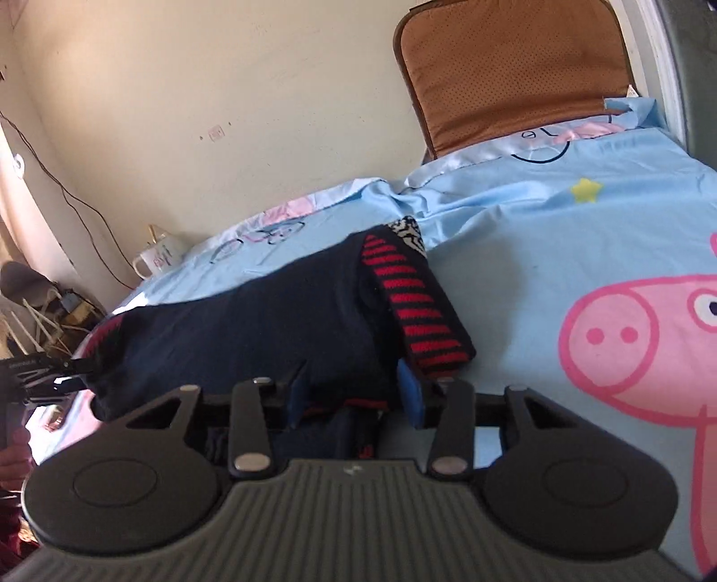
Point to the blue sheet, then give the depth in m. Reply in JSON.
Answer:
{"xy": [559, 233], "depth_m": 0.208}

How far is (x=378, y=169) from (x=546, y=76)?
321mm

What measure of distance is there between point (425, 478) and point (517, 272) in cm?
18.4

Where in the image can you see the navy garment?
[251,331]

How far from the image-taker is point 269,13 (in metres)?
0.393

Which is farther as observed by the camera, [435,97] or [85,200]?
[85,200]

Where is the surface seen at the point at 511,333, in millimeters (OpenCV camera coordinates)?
(89, 25, 167)

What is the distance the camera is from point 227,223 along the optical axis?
0.676 metres

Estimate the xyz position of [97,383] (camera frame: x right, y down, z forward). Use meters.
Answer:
(-0.240, 0.091, 0.242)

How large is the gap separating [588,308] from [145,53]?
2.592 ft

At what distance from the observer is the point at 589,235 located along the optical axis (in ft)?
0.624

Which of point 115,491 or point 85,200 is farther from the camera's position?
point 85,200

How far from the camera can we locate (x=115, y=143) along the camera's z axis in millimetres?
595

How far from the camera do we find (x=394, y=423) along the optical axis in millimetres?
142

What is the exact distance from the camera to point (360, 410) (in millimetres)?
141

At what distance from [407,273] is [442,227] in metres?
0.124

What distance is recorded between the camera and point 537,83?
1.177 ft

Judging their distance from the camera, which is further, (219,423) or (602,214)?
(602,214)

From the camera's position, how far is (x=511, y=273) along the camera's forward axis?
0.203 metres
